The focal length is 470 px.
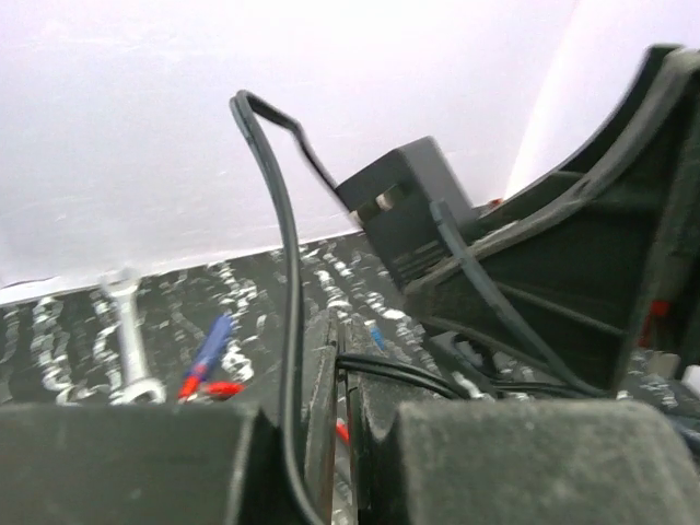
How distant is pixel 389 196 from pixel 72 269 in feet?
1.83

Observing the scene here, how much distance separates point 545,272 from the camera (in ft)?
0.52

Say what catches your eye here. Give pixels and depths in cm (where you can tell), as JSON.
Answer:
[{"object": "switch", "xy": [407, 212], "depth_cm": 18.3}, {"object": "thin black cable", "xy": [287, 224]}]

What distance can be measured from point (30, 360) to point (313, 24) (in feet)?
1.61

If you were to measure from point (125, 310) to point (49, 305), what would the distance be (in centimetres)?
9.2

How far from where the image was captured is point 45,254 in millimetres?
572

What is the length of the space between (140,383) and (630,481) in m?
0.54

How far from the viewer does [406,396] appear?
0.270 feet

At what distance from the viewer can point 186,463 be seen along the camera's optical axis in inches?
1.21

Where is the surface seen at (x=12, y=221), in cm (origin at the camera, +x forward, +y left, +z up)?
(53.0, 38.2, 4.6)

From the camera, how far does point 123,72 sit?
0.49m

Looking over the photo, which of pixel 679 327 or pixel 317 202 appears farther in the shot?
pixel 317 202

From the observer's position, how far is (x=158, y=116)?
1.741 ft

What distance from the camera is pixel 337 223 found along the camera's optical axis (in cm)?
74.6

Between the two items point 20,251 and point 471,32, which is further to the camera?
point 471,32

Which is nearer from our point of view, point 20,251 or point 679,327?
point 679,327

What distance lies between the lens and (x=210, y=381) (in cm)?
52.6

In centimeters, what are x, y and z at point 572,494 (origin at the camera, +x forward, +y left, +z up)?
(3.0, -1.4, -1.5)
